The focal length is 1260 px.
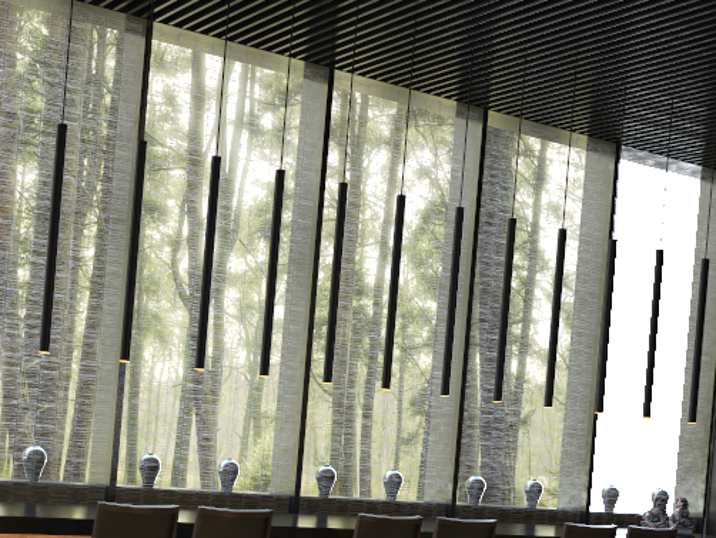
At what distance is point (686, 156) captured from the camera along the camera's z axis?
38.0 ft

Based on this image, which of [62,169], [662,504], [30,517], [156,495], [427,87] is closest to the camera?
[30,517]

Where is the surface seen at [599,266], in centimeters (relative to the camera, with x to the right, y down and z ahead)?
(205, 0, 1120)

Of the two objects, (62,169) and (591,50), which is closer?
(62,169)

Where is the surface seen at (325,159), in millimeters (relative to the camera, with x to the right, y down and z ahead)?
(-245, -794, 9480)

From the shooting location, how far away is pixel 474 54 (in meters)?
9.06

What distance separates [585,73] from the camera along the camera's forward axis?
9336 mm

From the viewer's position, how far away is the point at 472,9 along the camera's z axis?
816 centimetres

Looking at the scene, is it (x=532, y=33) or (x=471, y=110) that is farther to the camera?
(x=471, y=110)

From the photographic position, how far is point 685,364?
480 inches

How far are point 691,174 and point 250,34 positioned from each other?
4871mm

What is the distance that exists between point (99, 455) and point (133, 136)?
217 cm

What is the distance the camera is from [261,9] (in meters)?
8.35

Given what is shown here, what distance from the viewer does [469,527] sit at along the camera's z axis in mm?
7434

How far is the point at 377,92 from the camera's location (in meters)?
10.1

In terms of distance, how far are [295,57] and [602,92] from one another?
228 cm

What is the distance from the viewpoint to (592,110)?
34.1 feet

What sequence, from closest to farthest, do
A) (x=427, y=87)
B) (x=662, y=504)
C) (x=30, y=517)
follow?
(x=30, y=517) < (x=662, y=504) < (x=427, y=87)

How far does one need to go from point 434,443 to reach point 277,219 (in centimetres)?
299

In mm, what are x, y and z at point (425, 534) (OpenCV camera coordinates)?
(431, 1658, 7862)

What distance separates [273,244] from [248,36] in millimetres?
1849

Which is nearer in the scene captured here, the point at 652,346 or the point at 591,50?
the point at 591,50

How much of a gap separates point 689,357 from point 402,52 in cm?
443
